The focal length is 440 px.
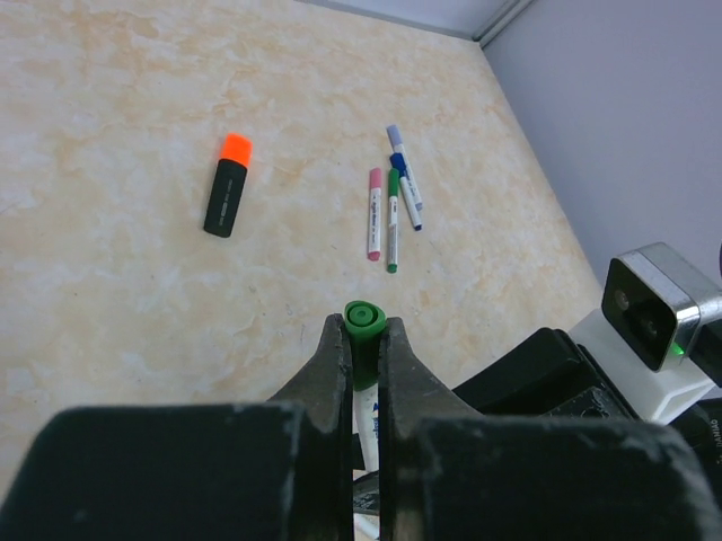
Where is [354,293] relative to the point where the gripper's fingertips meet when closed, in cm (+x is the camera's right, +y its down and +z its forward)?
(-1.3, 0.4, 30.9)

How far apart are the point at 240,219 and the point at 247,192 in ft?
0.104

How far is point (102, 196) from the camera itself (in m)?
0.348

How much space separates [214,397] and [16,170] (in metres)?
0.222

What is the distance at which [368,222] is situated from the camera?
505mm

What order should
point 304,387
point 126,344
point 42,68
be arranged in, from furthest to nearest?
1. point 42,68
2. point 126,344
3. point 304,387

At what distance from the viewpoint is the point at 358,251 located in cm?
48.1

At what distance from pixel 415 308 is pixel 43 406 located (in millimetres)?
346

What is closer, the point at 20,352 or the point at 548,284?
the point at 20,352

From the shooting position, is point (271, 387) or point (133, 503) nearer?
point (133, 503)

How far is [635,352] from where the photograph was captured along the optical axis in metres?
0.195

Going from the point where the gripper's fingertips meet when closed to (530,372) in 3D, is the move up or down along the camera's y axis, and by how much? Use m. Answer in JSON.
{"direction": "down", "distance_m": 0.027}

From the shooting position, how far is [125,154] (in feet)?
1.217

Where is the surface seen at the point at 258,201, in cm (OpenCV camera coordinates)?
(-10.6, -6.9, 43.1)

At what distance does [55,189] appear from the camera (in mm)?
330

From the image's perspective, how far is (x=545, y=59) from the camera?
2.675 ft

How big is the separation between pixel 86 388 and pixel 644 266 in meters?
0.337

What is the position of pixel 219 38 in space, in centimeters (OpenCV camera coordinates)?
(-16.1, -25.4, 47.7)

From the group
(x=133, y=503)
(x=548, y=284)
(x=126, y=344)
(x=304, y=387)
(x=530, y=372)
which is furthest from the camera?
(x=548, y=284)

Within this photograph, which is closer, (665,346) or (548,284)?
(665,346)

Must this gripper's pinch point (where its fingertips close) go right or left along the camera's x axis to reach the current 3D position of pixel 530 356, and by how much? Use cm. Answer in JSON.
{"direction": "right", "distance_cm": 7.6}

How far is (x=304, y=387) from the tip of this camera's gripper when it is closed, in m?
0.063

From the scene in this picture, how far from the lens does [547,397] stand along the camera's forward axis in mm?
205

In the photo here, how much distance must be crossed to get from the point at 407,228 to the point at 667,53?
0.528m

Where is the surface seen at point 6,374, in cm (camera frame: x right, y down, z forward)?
(-22.8, 6.6, 27.6)

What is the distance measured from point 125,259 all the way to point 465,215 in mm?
434

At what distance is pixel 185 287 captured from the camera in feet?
1.181
